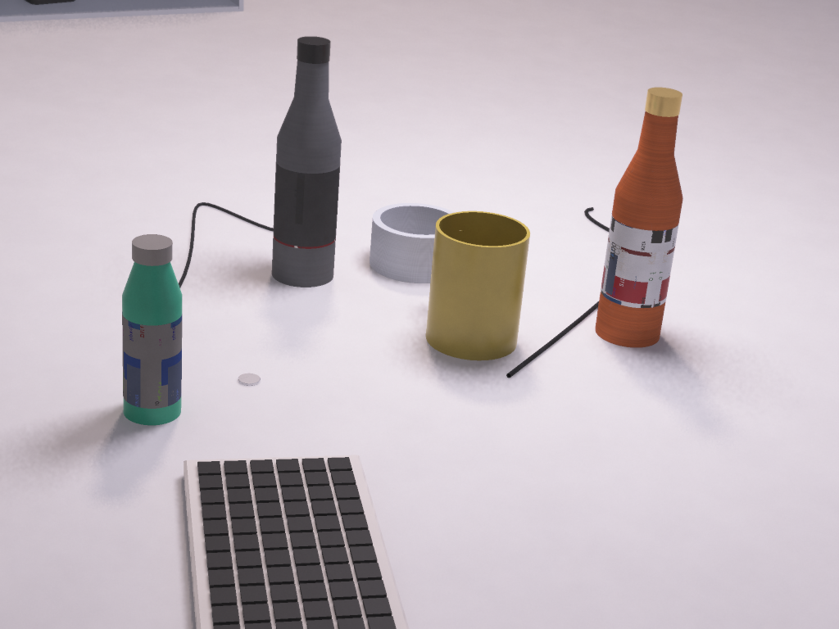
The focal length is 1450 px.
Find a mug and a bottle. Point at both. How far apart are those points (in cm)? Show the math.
Mug: at (477, 285), depth ≈ 123.5 cm
Bottle: at (307, 175), depth ≈ 132.7 cm
Gap in the image plane ≈ 18.3 cm
Depth gap = 132.7 − 123.5 = 9.2 cm
Straight-line distance = √(gap in the image plane² + depth gap²) = √(18.3² + 9.2²) = 20.5 cm
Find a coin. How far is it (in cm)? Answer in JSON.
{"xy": [249, 379], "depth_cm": 119.8}
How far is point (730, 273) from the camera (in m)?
1.488
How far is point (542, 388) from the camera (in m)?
1.229
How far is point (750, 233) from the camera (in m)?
1.596
